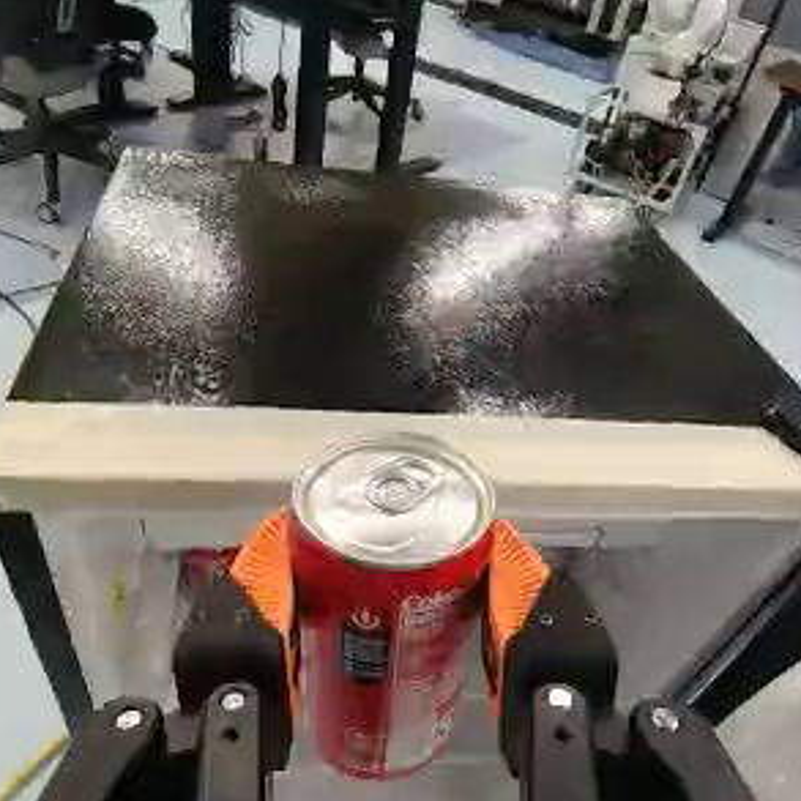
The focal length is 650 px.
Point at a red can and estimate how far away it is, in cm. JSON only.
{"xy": [395, 512], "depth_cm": 13.4}
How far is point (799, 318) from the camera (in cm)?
236.7
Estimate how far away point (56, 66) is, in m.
1.84
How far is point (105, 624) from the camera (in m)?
0.39
